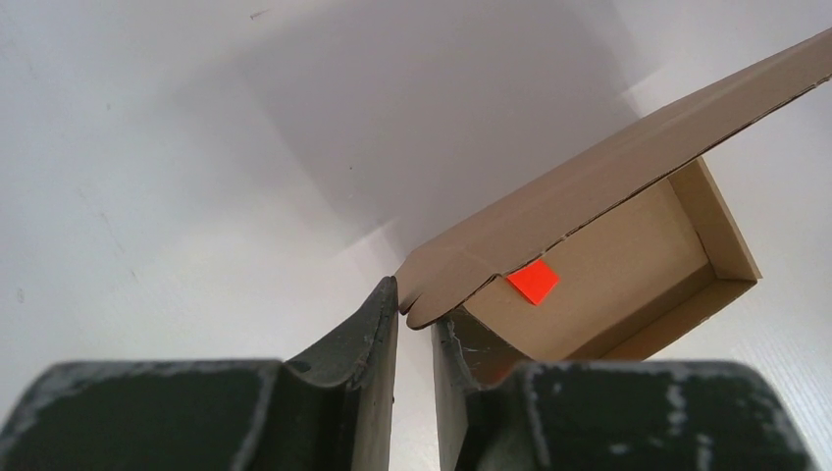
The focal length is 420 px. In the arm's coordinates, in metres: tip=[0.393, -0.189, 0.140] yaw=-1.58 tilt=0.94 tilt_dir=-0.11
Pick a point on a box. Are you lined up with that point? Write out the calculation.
Box: at (622, 220)
Where the gripper would land if lowered straight down: (389, 274)
Offset right in the picture ≈ 0.166 m
Offset up in the picture ≈ 0.037 m
Picture right, in the arm's axes = (cos(yaw), sin(yaw)) = (cos(-1.58), sin(-1.58)) = (-0.009, -1.000)
Picture up, in the arm's axes = (-sin(yaw), cos(yaw)) = (1.000, -0.009)
Move = offset right · picture right + offset up · picture up = 0.166 · (-0.009, -1.000) + 0.037 · (1.000, -0.009) = (0.036, -0.166) m
Target = tip + move = (0.393, -0.189) + (0.036, -0.166) = (0.429, -0.355) m
Length of the move = √(0.036² + (-0.166)²) = 0.170 m
Lined up (within 0.02 m)? 0.170 ≥ 0.02, so no
